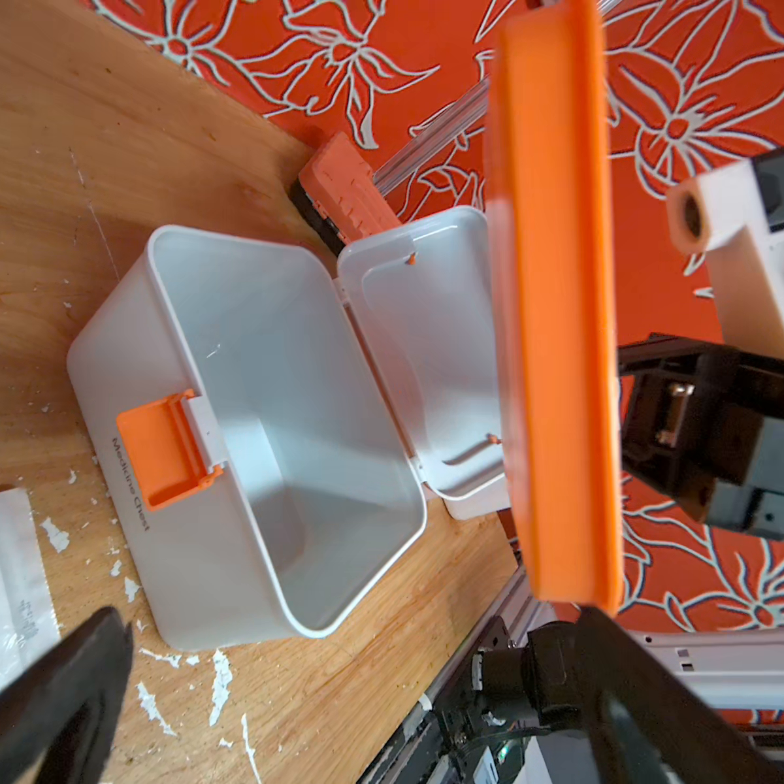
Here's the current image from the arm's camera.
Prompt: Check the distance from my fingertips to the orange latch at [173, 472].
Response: 5.6 inches

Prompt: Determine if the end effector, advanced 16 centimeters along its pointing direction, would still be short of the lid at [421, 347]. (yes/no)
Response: Yes

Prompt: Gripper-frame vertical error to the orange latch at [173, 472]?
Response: 1.7 inches down

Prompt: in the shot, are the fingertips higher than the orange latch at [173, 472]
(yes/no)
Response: No

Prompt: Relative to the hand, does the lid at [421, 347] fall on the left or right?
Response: Right

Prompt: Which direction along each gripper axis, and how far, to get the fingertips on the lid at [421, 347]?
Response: 2.4 inches right, then 2.5 inches down, then 11.7 inches forward

